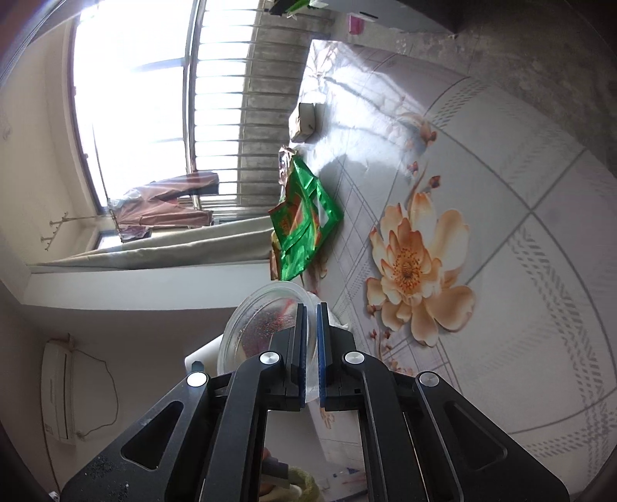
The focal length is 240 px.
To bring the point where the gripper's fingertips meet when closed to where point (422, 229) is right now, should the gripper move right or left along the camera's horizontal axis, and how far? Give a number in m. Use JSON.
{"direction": "right", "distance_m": 0.073}

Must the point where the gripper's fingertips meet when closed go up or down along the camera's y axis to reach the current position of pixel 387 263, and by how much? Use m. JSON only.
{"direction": "up", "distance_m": 0.028}

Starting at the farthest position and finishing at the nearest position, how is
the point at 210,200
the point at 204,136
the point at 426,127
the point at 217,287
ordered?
the point at 210,200
the point at 204,136
the point at 217,287
the point at 426,127

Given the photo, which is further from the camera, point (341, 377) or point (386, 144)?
point (386, 144)

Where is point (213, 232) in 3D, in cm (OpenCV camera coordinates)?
(-68.2, -14.5, 147.6)

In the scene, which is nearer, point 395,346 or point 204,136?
point 395,346

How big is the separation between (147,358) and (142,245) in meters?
0.773

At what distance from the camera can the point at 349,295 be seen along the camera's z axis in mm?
278

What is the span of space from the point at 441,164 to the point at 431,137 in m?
0.021

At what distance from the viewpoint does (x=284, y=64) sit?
4.716 ft

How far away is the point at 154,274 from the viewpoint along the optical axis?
1.177 meters

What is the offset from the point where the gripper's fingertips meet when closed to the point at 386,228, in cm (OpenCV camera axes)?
(6.0, -5.9, 6.7)

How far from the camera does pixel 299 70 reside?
1.505 metres

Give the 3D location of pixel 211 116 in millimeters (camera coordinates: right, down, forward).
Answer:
(-874, -1158, 1606)

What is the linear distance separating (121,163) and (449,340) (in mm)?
2737

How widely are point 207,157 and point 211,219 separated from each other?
70.5 centimetres

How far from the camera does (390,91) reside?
0.163 m

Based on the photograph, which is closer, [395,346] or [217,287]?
[395,346]

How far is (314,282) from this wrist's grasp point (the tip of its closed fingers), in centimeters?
27.5

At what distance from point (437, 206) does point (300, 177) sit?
24.4 centimetres

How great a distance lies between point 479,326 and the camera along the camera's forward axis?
0.105m

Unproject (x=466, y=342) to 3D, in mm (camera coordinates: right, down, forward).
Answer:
(91, 53, 115)

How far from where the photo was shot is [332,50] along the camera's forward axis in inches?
10.28

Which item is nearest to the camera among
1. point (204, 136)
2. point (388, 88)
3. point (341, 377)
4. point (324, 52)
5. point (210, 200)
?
point (341, 377)

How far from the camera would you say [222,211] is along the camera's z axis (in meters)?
2.309

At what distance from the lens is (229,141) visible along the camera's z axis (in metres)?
1.847

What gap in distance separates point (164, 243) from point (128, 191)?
858 millimetres
